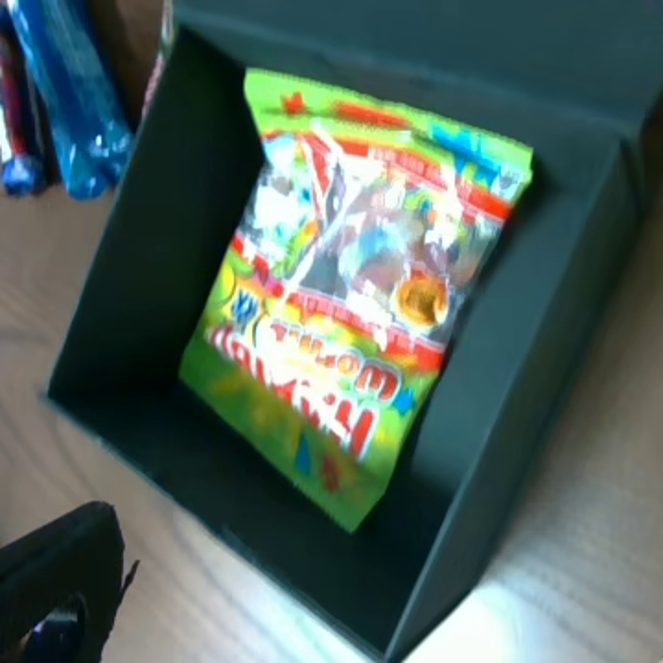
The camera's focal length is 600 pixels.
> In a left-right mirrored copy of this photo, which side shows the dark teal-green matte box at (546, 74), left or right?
left
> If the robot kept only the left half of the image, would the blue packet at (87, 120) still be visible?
yes
